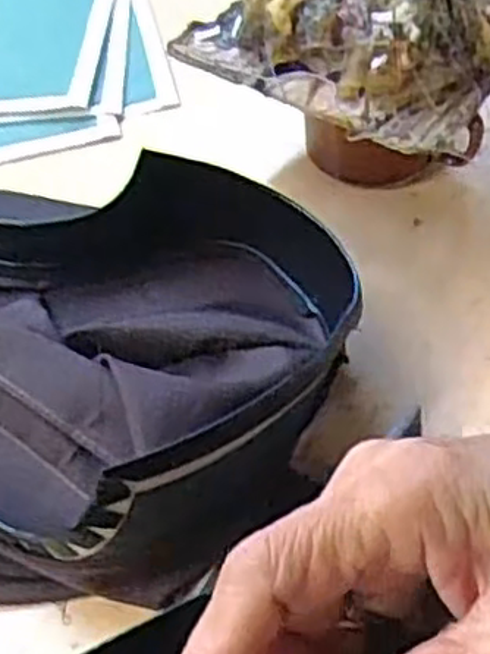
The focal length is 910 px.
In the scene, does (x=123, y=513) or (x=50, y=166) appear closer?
(x=123, y=513)

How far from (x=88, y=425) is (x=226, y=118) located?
0.863 ft

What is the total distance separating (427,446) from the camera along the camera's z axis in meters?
0.18

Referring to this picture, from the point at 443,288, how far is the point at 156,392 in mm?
163

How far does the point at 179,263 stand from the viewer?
0.47m

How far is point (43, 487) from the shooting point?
38.8 cm

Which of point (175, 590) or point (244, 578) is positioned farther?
point (175, 590)

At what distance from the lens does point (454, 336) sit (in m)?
0.44

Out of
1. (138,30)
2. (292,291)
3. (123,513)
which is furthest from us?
(138,30)

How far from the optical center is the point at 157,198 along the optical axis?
0.46 m

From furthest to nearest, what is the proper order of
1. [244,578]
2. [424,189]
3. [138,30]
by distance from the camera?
[138,30] → [424,189] → [244,578]

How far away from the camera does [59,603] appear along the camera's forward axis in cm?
37.1

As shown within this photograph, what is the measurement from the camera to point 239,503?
374 millimetres

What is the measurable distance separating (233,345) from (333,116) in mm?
124

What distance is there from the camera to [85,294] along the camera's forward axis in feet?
1.56

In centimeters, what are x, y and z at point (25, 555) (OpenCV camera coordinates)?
(-8.6, 9.0, 36.4)

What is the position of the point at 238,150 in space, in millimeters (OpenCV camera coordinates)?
(-4, -111, 574)

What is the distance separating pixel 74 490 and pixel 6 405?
0.161 ft

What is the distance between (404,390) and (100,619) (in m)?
0.17

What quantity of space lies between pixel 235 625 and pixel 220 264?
314mm

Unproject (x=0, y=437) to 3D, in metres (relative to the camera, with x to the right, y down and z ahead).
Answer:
(-0.105, 0.048, 0.397)

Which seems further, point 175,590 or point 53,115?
point 53,115

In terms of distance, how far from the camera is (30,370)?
40.1cm
